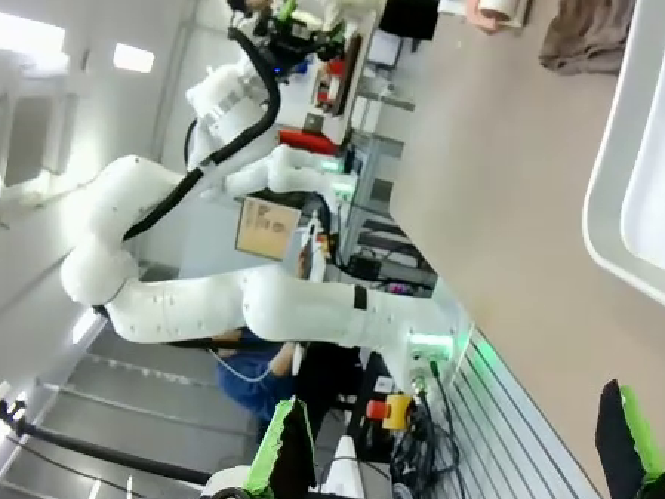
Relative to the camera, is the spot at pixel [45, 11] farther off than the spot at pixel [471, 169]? Yes
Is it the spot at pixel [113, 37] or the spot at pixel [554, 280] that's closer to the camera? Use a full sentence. Measured from the camera, the closer of the spot at pixel [113, 37] and the spot at pixel [554, 280] is the spot at pixel [554, 280].
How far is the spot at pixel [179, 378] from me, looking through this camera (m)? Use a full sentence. The spot at pixel [179, 378] lies at roughly 4.37 meters from the camera.
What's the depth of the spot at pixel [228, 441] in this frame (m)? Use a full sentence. The spot at pixel [228, 441] is at a depth of 3.82 meters.
